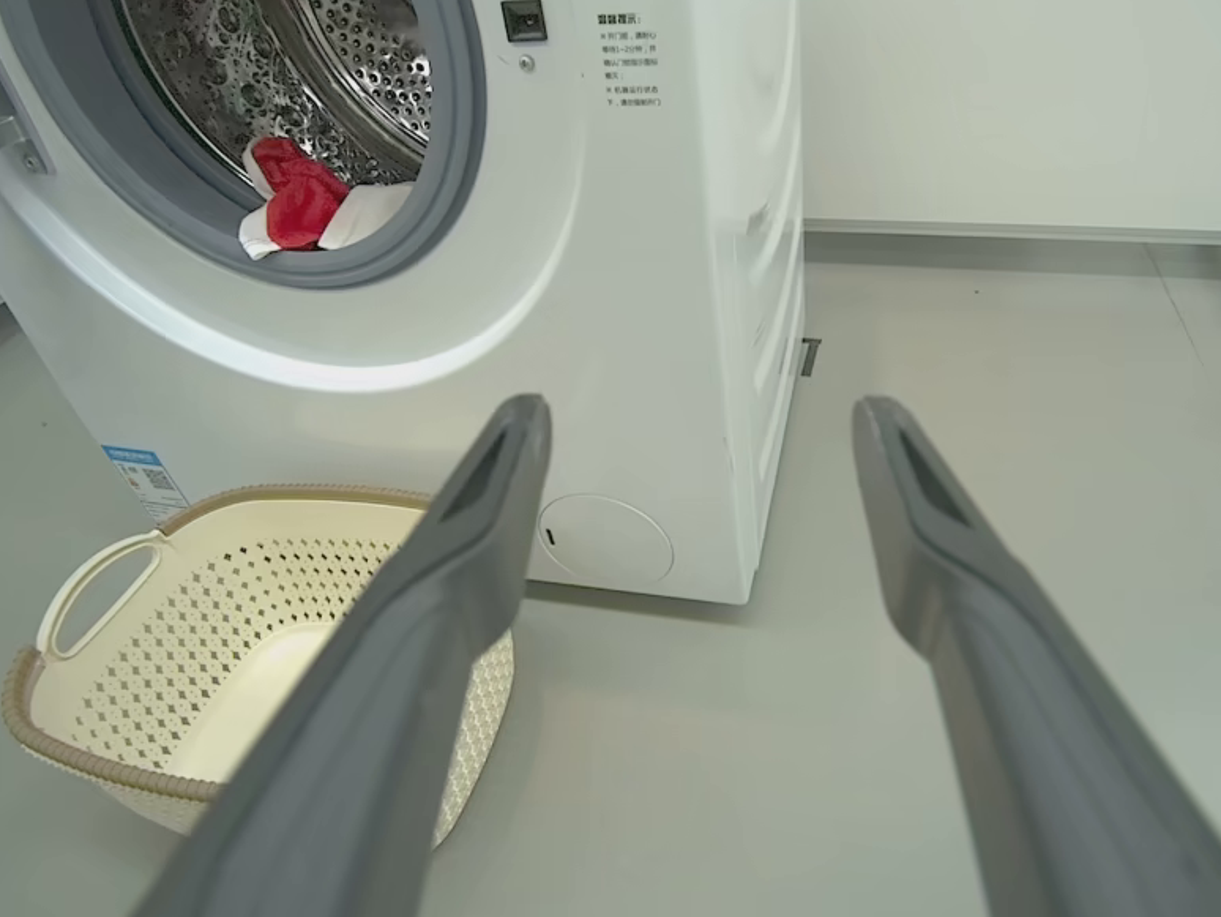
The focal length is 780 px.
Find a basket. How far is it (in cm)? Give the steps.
Position in the image: (141, 706)
Endpoints: (78, 774), (289, 486)
Span in the image = sqrt((289 - 78)**2 + (774 - 486)**2) = 357 px
True span ~ 23.3 cm
Distance from the camera = focal length * true span / span in the image = 780 * 23.3 / 357 = 50.9 cm
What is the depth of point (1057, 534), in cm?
68.7
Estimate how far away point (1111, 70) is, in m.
0.857
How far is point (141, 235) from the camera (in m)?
0.553
